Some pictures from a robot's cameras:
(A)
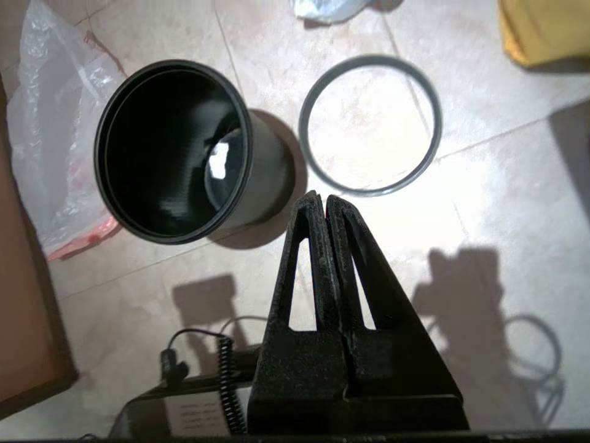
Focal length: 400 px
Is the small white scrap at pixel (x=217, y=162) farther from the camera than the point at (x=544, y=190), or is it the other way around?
small white scrap at pixel (x=217, y=162)
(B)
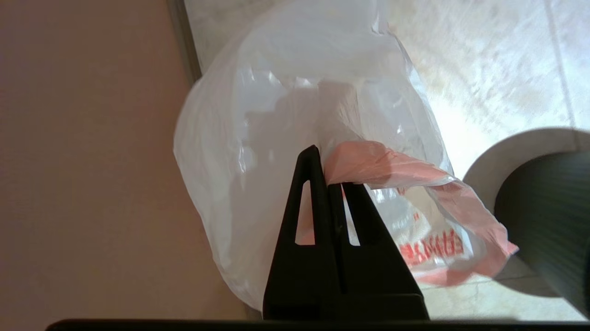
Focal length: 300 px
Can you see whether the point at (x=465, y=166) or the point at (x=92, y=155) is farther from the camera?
point at (x=465, y=166)
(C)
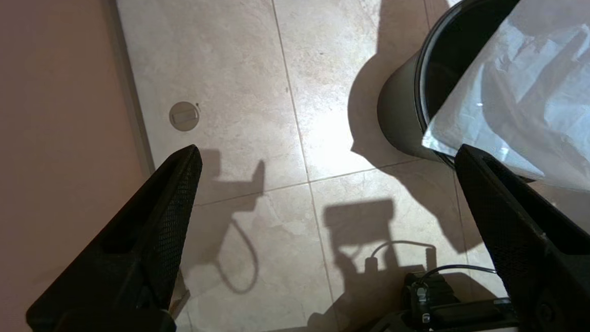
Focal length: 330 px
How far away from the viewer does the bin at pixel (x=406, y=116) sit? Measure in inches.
20.7
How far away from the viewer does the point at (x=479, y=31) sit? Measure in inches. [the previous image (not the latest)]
19.8
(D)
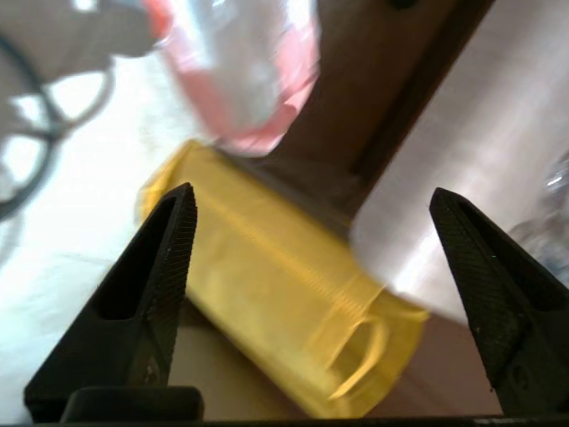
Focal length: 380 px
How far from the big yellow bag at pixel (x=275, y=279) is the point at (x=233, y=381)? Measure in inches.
9.4
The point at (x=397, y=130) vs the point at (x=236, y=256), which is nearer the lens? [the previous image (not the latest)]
point at (x=397, y=130)
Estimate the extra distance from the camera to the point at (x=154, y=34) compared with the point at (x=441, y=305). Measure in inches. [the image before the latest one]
5.5
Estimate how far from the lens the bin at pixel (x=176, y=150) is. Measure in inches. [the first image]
28.4
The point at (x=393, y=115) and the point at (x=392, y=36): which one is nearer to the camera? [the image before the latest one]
point at (x=393, y=115)
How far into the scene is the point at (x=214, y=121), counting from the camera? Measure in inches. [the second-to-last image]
26.9
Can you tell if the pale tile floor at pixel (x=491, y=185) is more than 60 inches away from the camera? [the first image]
No
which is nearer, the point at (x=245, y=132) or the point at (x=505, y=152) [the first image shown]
point at (x=245, y=132)
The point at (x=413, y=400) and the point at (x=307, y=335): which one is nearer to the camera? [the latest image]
point at (x=307, y=335)
